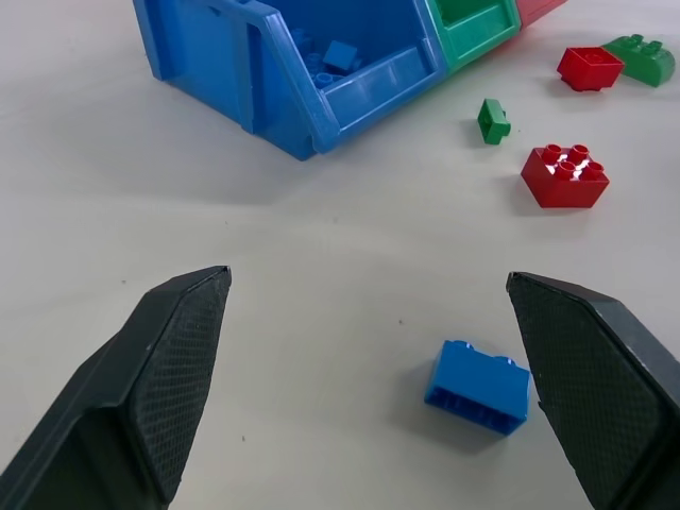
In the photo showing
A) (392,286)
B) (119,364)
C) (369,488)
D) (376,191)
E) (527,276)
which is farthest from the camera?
(376,191)

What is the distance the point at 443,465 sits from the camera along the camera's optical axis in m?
0.13

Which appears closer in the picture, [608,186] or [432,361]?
[432,361]

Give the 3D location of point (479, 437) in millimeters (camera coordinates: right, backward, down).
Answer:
(47, -140, 61)

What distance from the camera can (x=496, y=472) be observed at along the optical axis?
131 mm

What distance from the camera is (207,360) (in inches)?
3.44

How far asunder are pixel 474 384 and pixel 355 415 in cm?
4.2

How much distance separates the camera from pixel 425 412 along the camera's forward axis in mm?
147

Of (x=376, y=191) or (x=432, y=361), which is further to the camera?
(x=376, y=191)

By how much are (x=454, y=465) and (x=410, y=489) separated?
0.64 inches

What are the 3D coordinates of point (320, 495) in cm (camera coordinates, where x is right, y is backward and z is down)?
(-0.6, -12.8, 7.4)

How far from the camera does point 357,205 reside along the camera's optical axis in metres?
0.22

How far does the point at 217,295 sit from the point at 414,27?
0.23 meters

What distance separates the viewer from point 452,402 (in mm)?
146

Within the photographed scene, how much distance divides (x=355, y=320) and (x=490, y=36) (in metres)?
0.25

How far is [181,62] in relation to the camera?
0.899 feet

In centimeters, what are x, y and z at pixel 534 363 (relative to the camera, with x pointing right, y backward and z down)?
(4.3, -9.1, 2.4)

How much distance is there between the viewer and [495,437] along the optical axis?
0.14 m

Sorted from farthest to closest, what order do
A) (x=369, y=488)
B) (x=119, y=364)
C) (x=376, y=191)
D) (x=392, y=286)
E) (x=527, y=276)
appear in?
1. (x=376, y=191)
2. (x=392, y=286)
3. (x=369, y=488)
4. (x=527, y=276)
5. (x=119, y=364)

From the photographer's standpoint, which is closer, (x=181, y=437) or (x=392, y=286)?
(x=181, y=437)

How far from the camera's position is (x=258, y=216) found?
215 millimetres

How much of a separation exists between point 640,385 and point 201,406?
0.08 m

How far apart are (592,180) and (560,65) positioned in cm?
17.3
